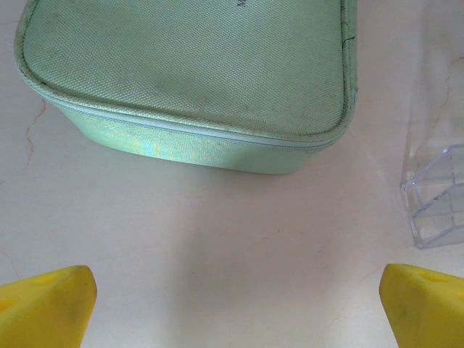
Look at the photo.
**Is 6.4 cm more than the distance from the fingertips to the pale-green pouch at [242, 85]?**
no

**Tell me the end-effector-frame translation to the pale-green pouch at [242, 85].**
0.4 cm right; 4.3 cm up; 12.3 cm forward

